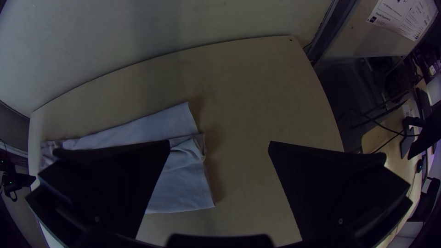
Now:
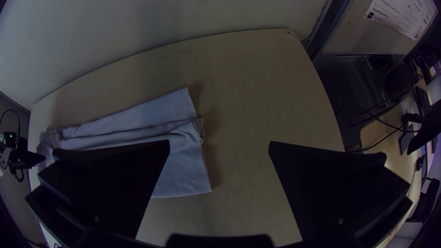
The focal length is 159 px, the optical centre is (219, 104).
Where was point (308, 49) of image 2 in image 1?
[309, 55]
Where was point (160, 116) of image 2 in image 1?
[160, 131]
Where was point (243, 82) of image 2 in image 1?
[245, 95]
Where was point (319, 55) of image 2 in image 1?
[321, 60]
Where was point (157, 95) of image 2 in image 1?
[156, 109]
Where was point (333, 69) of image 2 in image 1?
[334, 71]
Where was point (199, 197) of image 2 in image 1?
[202, 212]
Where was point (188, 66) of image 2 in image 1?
[187, 78]
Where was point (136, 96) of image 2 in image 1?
[135, 109]
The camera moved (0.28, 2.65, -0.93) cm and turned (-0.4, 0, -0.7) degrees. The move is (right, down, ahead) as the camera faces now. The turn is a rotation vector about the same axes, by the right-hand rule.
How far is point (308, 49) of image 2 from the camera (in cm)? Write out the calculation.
Same point in image 1: (309, 55)
Lens distortion: too large to triangulate
Depth by eye ≈ 51.3 cm
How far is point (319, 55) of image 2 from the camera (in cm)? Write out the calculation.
Same point in image 1: (321, 60)
Lens distortion: too large to triangulate
Depth by eye ≈ 54.9 cm
